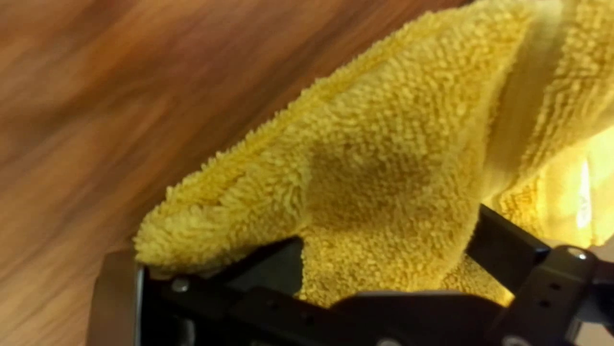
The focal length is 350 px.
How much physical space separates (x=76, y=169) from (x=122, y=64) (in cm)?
3.8

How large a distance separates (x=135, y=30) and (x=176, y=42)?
0.47 inches

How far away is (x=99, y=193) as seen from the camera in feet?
0.397

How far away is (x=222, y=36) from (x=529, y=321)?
0.378 feet

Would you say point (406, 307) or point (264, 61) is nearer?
point (406, 307)

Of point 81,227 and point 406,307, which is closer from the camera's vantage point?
point 406,307

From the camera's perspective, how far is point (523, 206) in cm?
14.5

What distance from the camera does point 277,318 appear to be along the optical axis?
0.260 ft

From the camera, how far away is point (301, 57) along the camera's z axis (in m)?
0.126

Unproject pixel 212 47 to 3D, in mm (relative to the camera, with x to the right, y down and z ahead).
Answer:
(-32, -42, 116)

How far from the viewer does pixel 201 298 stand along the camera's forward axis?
0.092m

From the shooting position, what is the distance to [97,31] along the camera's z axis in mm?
104

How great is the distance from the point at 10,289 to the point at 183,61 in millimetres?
101

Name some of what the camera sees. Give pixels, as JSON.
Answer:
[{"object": "towel", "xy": [383, 120]}]

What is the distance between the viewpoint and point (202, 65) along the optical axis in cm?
11.7

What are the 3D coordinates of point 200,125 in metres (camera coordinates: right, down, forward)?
(-0.038, -0.017, 0.123)

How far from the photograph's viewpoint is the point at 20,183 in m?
0.112
